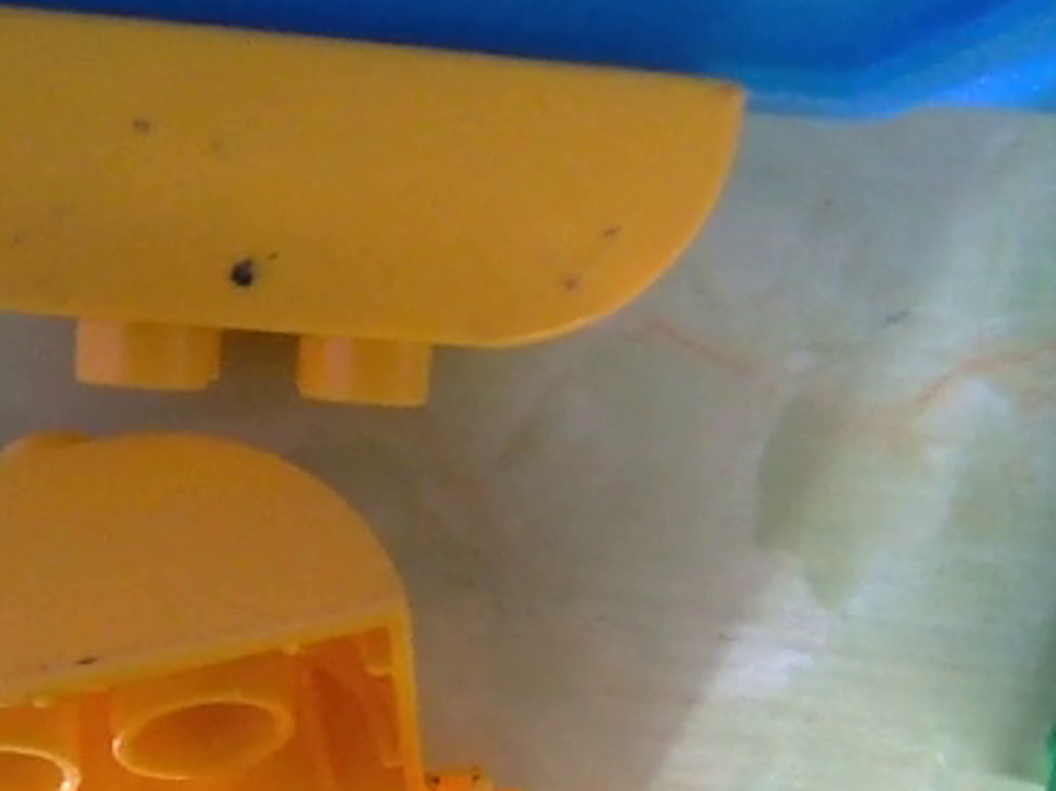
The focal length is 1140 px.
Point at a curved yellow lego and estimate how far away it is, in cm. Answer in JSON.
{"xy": [165, 183], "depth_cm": 7.2}
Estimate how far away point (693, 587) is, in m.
0.112
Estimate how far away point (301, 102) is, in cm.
7.2
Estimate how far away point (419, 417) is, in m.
0.108
